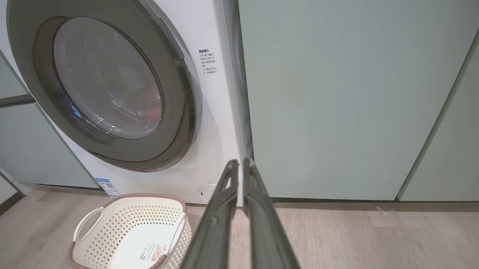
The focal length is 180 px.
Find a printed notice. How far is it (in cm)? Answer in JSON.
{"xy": [207, 55], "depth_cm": 36.4}
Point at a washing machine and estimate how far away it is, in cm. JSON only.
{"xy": [127, 66], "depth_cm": 42.7}
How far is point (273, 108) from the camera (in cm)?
41.9
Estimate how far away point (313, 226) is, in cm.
58.7
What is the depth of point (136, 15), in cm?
32.0
